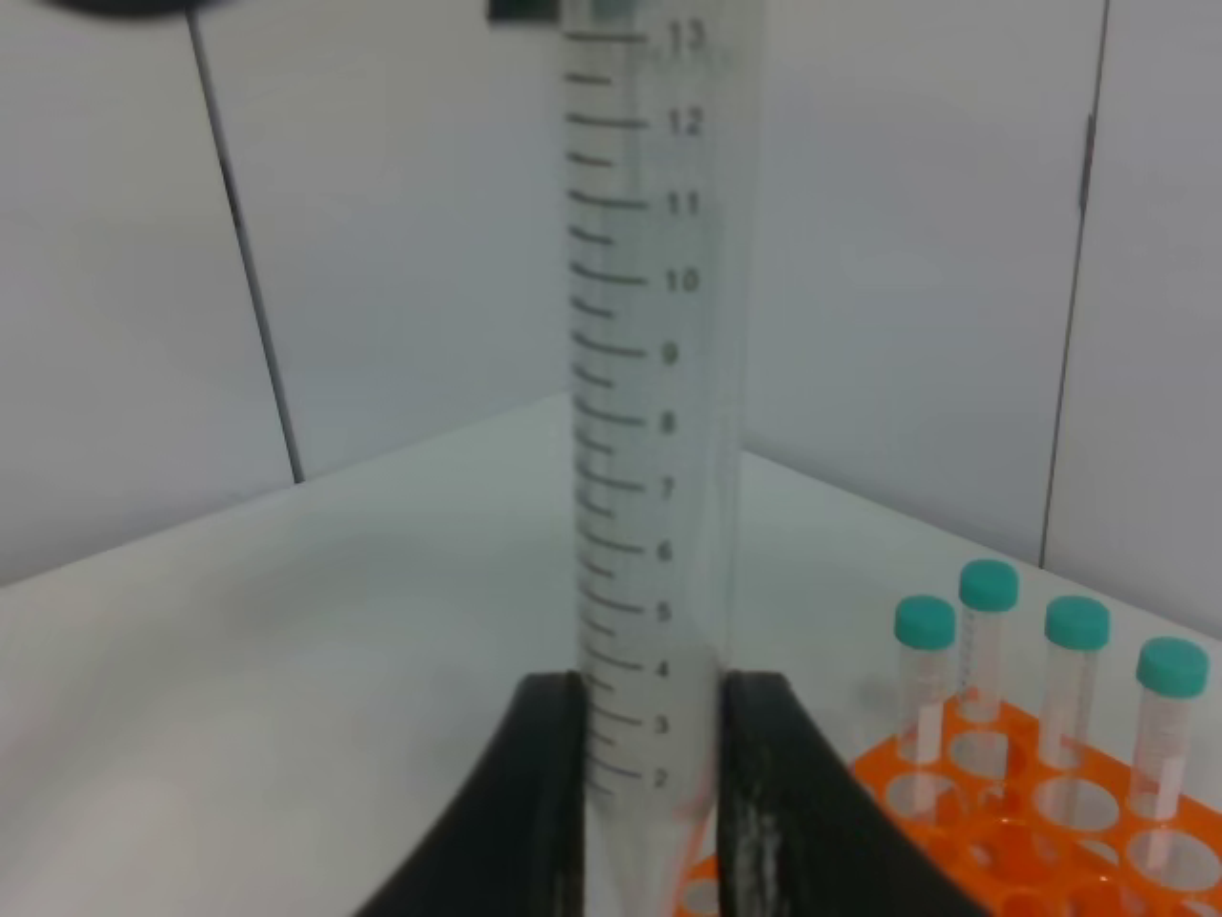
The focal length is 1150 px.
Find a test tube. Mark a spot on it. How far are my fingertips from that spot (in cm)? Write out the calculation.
Where the fingertips would meet: pixel (652, 761), depth ≈ 12.0 cm
Test tube: pixel (1075, 621), depth ≈ 40.2 cm
Forward = object depth − fingertip depth = 40.2 − 12.0 = 28.2 cm
Right of the fingertips ≈ 15.8 cm
Down from the fingertips ≈ 2.3 cm
Straight-line distance = √(forward² + right² + down²) = √(28.2² + 15.8² + 2.3²) = 32.4 cm
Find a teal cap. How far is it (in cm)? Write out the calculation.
Position in the image: (1173, 667)
Edges: (1167, 697), (1179, 639)
Span in the image = √((1179 − 1167)² + (697 − 639)²) = 59 px
Physical span ≈ 2.0 cm
Depth = focal length × physical span ÷ span in the image = 1150 × 2.0 ÷ 59 = 39.0 cm
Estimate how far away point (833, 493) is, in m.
0.763
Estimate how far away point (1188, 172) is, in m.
0.545
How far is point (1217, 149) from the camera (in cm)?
53.1
